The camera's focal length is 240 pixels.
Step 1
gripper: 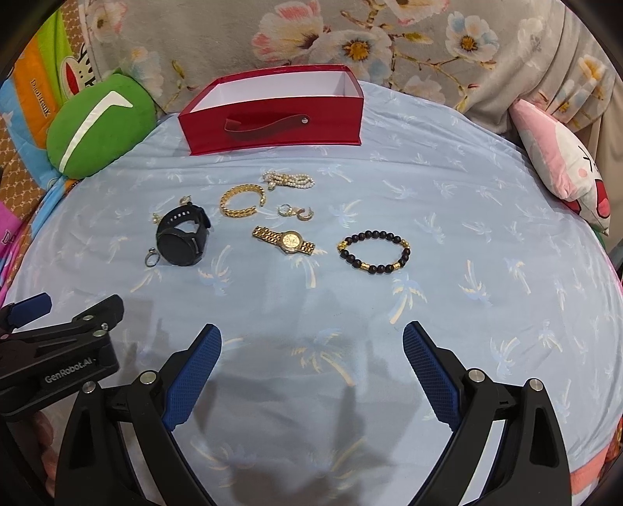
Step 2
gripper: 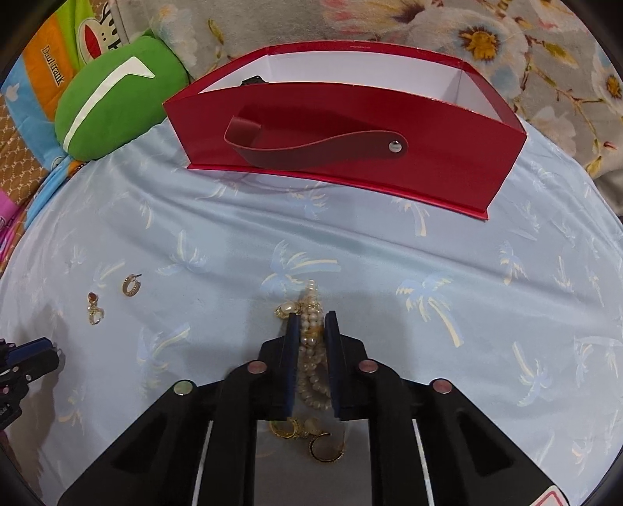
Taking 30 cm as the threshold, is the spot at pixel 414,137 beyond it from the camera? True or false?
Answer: False.
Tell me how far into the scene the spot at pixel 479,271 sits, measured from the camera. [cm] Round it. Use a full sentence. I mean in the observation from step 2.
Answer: The photo places the spot at pixel 479,271 at a depth of 15 cm.
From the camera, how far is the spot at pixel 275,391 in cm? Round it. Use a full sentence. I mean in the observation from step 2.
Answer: The distance between the lens and the spot at pixel 275,391 is 7 cm.
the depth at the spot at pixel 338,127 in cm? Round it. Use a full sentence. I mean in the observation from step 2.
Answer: The distance from the camera to the spot at pixel 338,127 is 16 cm.
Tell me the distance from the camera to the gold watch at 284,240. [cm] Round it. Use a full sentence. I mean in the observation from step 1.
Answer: The gold watch at 284,240 has a depth from the camera of 24 cm.
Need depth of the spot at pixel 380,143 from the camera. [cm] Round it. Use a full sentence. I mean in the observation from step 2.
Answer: The spot at pixel 380,143 sits 16 cm from the camera.
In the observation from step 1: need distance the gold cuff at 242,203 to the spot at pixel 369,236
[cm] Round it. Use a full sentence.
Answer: The spot at pixel 369,236 lies at a distance from the gold cuff at 242,203 of about 16 cm.
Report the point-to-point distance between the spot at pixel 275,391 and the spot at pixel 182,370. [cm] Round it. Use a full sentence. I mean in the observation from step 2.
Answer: Measured point to point, the spot at pixel 275,391 and the spot at pixel 182,370 are 8 cm apart.
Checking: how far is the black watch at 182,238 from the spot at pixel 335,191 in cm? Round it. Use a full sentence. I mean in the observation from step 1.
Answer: Going straight from the black watch at 182,238 to the spot at pixel 335,191 covers 19 cm.
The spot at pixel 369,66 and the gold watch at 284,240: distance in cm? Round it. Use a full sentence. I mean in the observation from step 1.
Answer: Going straight from the spot at pixel 369,66 to the gold watch at 284,240 covers 56 cm.
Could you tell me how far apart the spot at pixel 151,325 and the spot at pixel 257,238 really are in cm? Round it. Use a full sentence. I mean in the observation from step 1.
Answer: Between the spot at pixel 151,325 and the spot at pixel 257,238, the distance is 14 cm.
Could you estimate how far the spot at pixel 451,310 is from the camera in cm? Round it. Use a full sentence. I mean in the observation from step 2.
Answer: The spot at pixel 451,310 lies at roughly 13 cm from the camera.
